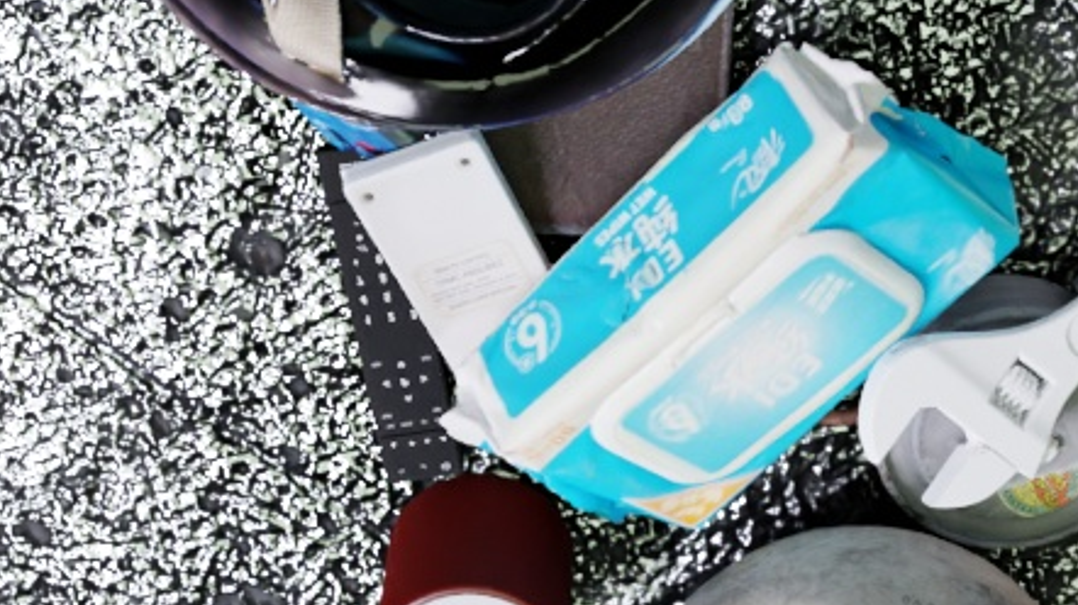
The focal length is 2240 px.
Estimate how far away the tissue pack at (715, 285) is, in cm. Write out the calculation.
Edge pixels: (543, 486), (931, 117)
True span parallel to the image plane ≈ 19.1 cm
Apparent span = √((931 - 543)² + (486 - 117)²) = 535 px
Depth = focal length × true span / apparent span = 2240 × 19.1 / 535 = 80.0 cm
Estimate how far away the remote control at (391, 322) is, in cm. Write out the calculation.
Edge pixels: (349, 154), (419, 488)
True span parallel to the image plane ≈ 12.9 cm
Apparent span = √((419 - 349)² + (488 - 154)²) = 341 px
Depth = focal length × true span / apparent span = 2240 × 12.9 / 341 = 84.7 cm
